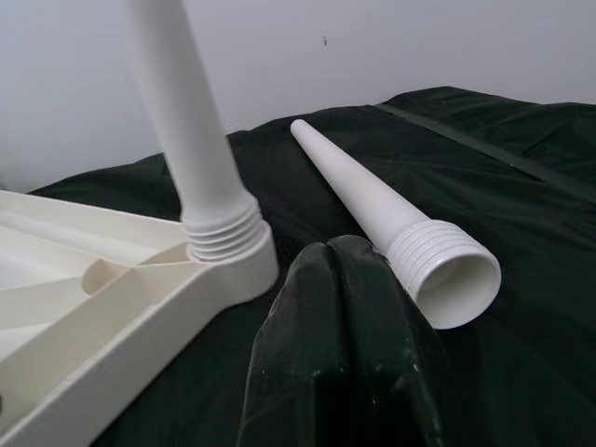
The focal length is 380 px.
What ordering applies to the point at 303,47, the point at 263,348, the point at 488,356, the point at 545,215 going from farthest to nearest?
the point at 303,47 > the point at 545,215 > the point at 488,356 > the point at 263,348

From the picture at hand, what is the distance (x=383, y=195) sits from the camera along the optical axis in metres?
0.224

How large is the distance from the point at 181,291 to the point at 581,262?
223 mm

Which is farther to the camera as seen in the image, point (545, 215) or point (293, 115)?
point (293, 115)

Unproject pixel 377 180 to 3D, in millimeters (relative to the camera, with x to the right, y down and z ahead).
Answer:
(52, -25, 245)

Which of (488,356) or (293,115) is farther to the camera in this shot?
(293,115)

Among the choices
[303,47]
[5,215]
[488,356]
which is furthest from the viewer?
[303,47]

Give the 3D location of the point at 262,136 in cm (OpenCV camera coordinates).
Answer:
(-4.9, -11.1, 51.0)

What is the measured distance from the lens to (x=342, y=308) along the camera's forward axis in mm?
65

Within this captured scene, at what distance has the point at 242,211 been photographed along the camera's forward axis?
0.208 meters

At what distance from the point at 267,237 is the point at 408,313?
16.1cm

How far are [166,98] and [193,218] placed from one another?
63 mm

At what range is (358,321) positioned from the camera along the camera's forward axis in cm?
6.2

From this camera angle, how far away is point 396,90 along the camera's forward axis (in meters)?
0.533

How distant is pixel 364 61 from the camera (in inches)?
20.24

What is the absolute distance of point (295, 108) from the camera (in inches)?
20.70

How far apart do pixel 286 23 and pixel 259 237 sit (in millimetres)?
376

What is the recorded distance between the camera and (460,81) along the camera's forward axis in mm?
537

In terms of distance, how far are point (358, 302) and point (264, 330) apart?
0.018 metres

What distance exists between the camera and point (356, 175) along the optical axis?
0.833 ft

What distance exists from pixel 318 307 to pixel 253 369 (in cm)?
1.5

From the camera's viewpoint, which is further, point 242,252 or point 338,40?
point 338,40

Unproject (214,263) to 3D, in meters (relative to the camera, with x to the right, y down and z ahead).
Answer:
(-0.046, 0.025, 0.206)
